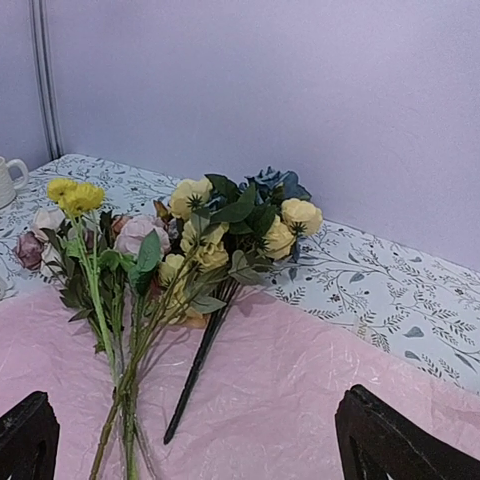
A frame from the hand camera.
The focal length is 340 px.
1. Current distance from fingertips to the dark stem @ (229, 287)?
About 0.311 meters
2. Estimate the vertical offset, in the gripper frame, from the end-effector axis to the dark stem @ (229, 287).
Down: 0.137 meters
